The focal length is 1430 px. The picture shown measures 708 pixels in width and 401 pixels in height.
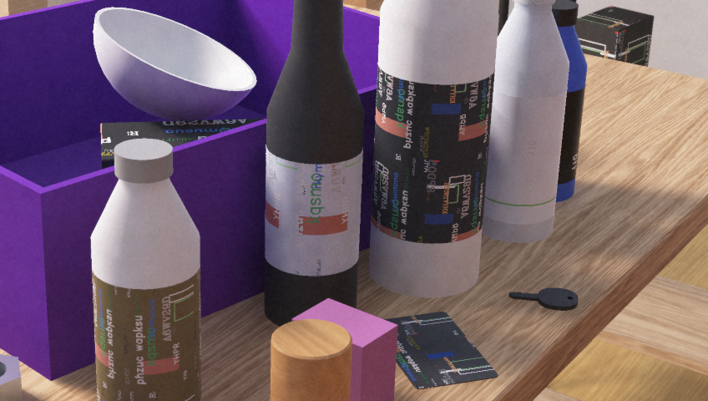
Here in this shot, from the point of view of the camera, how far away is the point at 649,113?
4.275 feet

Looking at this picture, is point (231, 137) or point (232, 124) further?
point (232, 124)

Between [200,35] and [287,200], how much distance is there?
0.851 ft

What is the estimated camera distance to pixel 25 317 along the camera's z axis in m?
0.840

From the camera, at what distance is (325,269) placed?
888 mm

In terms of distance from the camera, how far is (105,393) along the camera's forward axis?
2.536 feet

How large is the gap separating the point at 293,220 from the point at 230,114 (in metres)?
0.394

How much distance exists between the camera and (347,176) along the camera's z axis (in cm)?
87.1

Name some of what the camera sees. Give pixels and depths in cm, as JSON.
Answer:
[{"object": "bottle", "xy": [146, 283], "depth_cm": 73.7}, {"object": "key", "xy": [551, 298], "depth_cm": 95.2}]

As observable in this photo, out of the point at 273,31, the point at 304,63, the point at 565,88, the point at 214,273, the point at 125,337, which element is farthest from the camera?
the point at 273,31

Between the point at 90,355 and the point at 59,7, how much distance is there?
14.54 inches

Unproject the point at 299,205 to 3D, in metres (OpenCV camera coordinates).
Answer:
(-0.033, 0.003, 0.870)

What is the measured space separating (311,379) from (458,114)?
0.858ft

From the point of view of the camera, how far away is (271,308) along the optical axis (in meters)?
0.912

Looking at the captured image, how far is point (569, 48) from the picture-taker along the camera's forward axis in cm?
106.7

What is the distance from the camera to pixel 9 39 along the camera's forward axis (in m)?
1.098

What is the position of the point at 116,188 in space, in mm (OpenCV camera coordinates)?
(-123, -6, 741)

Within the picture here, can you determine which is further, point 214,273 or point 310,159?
point 214,273
